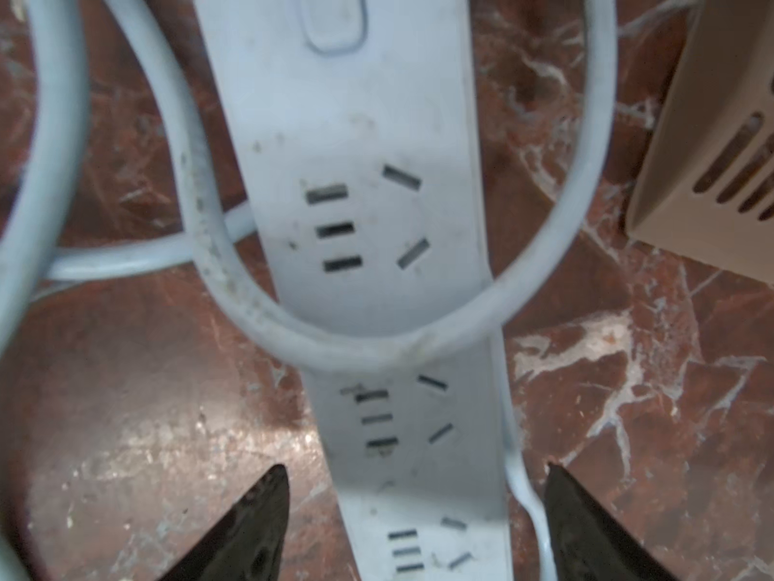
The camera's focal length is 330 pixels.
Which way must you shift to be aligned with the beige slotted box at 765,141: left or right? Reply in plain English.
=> The lateral correction needed for the beige slotted box at 765,141 is to the right.
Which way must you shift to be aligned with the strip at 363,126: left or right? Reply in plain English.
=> The lateral correction needed for the strip at 363,126 is to the left.
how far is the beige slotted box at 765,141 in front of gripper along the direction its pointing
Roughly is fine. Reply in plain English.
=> Projected onto the approach axis, the distance from the fingertips to the beige slotted box at 765,141 comes to 4 centimeters.
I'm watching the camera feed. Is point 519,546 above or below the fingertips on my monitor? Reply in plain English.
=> Point 519,546 appears below the fingertips in the image.
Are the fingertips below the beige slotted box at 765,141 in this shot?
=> Yes.
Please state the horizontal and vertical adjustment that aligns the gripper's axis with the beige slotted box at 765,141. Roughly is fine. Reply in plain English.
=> Aligning the claw with the beige slotted box at 765,141 in the tool frame takes 10 centimeters to the right and 8 centimeters up.
